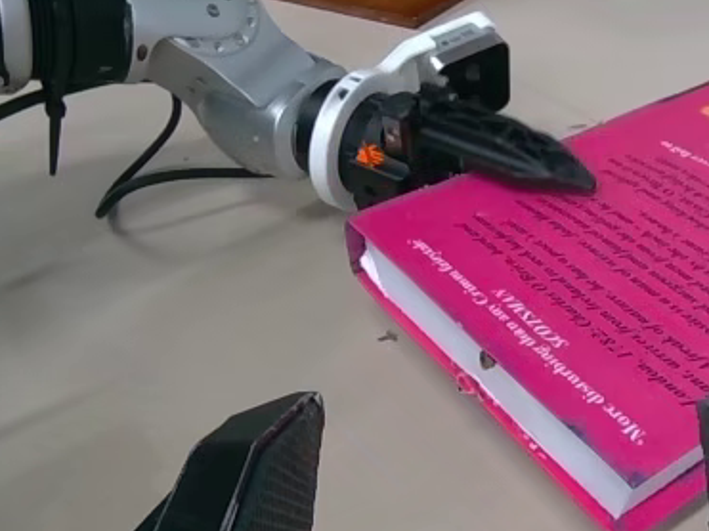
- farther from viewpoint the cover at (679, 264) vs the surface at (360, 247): The surface at (360, 247)
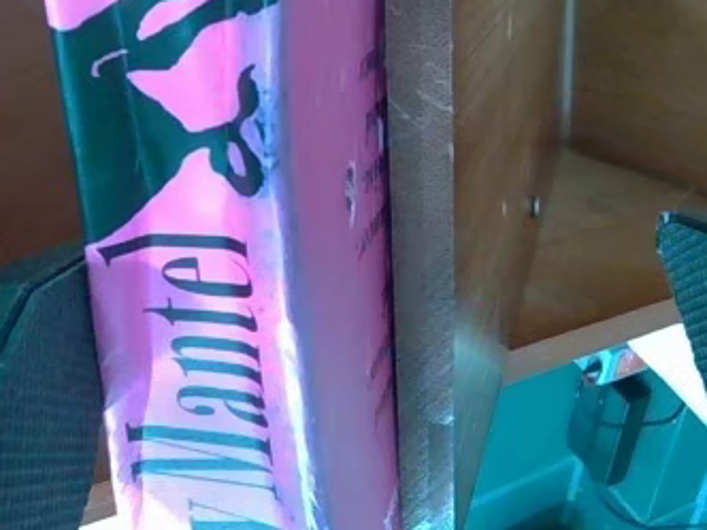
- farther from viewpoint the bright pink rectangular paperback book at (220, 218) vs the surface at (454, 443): The surface at (454, 443)
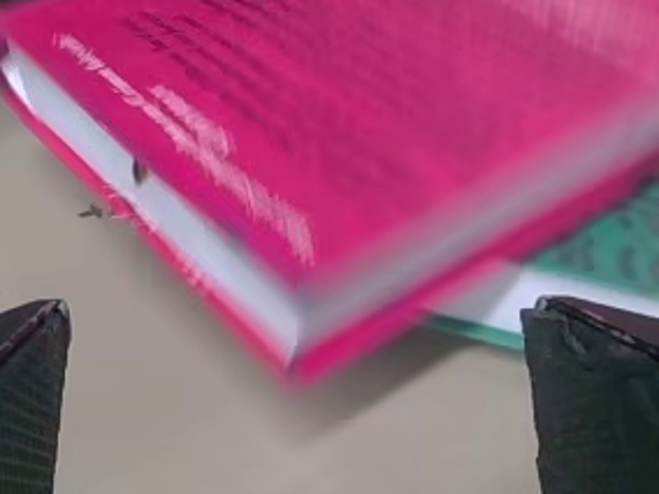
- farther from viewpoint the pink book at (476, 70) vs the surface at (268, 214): The pink book at (476, 70)
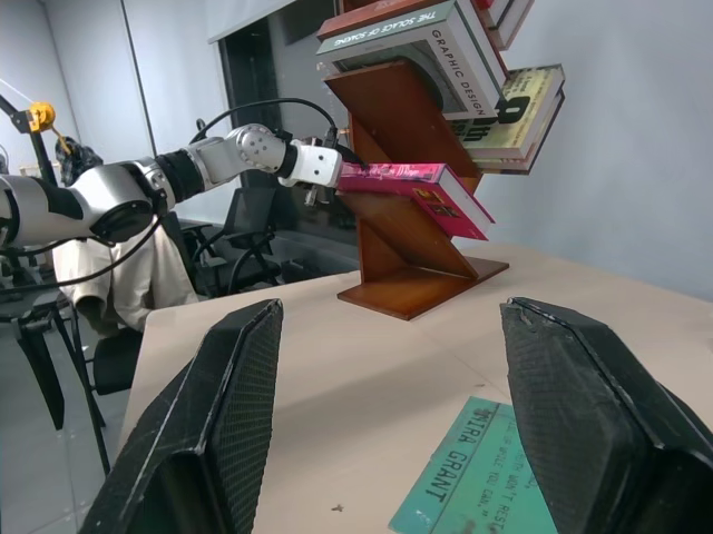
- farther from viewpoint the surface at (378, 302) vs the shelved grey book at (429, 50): The surface at (378, 302)
